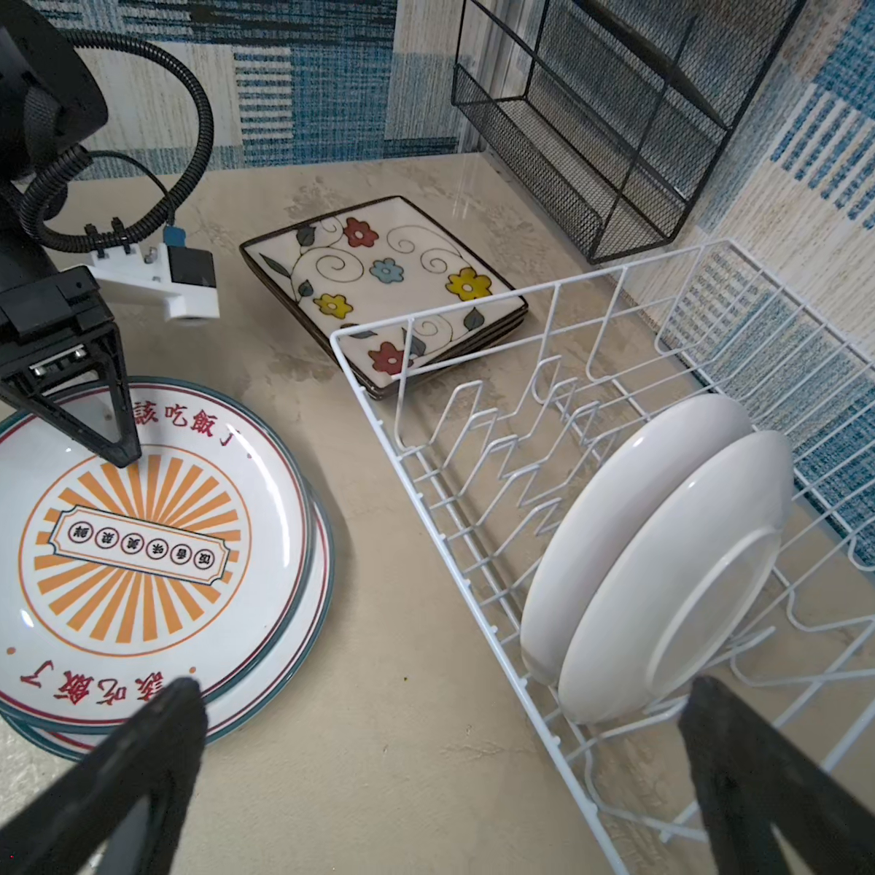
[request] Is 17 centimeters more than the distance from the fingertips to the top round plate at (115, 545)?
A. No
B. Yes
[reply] A.
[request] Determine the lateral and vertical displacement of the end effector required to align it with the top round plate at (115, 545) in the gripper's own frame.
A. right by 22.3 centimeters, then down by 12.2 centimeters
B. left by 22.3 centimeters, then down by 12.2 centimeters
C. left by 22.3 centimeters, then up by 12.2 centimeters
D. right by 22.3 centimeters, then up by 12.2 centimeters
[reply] B.
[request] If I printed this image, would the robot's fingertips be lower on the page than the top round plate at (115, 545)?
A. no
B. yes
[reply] B.
